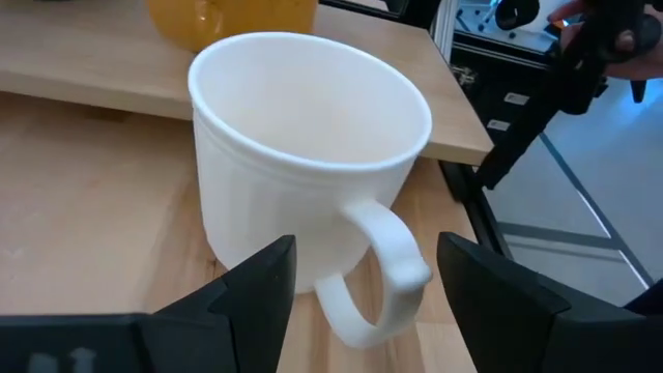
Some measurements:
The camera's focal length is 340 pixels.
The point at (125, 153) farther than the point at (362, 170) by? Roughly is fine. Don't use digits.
ninety-eight millimetres
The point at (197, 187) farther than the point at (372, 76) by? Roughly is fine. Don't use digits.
forty-nine millimetres
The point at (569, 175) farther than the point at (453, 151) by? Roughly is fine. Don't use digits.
one thousand seven hundred thirty-five millimetres
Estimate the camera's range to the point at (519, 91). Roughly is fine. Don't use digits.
four hundred thirty-two millimetres
